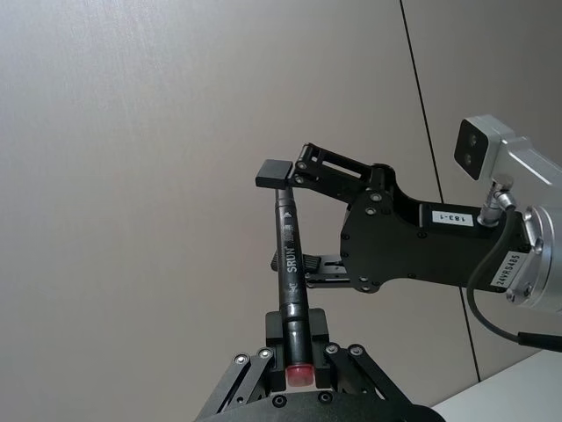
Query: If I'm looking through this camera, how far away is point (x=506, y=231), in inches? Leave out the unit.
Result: 6.6
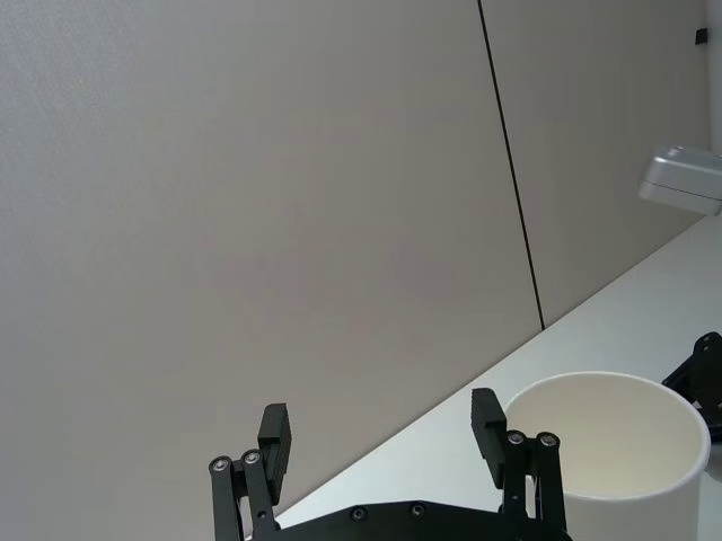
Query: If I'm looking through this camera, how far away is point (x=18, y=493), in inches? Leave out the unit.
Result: 10.9
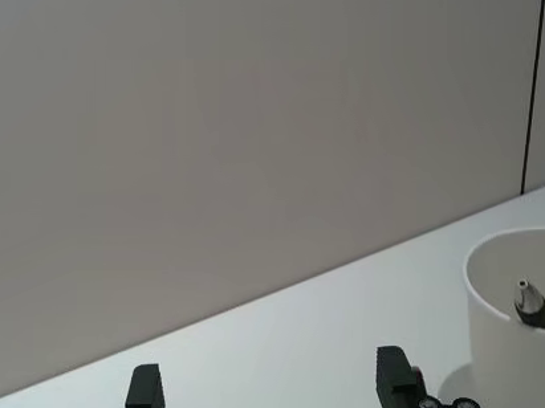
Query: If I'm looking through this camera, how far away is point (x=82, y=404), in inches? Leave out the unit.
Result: 13.8
